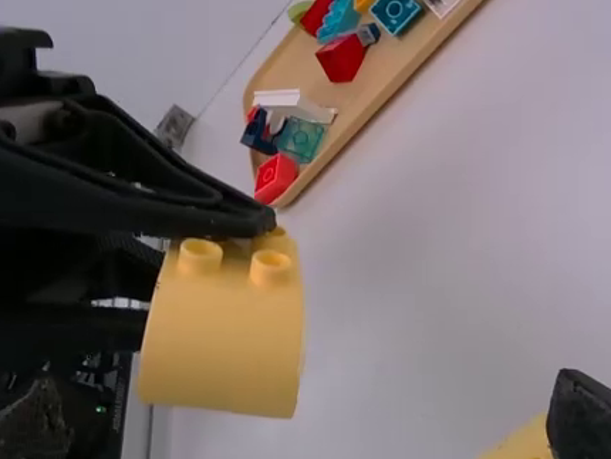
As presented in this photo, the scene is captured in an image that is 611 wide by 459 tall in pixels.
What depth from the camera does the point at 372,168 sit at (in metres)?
0.409

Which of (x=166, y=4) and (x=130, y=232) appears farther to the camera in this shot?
(x=166, y=4)

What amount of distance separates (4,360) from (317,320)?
0.259m

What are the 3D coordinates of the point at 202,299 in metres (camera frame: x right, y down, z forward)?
(-0.021, 0.014, 0.114)

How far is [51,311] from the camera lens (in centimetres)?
13.5

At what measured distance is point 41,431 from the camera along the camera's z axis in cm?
9.0

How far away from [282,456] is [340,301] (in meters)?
0.101

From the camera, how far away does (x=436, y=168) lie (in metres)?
0.354

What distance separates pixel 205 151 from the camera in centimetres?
73.2

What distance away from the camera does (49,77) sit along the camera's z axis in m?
0.161

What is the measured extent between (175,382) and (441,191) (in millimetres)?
261

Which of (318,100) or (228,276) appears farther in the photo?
(318,100)

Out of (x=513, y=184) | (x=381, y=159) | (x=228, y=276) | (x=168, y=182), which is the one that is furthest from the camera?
(x=381, y=159)

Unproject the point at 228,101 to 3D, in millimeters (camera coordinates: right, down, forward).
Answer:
(-107, -176, 761)

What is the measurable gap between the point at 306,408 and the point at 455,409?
0.111 m

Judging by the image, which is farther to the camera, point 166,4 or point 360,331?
point 166,4

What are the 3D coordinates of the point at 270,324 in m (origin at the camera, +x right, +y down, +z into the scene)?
(-0.007, 0.019, 0.114)

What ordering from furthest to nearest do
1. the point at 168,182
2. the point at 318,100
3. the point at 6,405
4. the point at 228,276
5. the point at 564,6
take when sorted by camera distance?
the point at 318,100, the point at 564,6, the point at 168,182, the point at 228,276, the point at 6,405

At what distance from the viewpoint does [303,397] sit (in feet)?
1.167

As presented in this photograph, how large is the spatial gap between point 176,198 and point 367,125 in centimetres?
32.7

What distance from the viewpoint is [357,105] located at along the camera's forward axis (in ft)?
1.484

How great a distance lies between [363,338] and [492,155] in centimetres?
13.2

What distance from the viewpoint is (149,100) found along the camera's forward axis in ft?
2.752
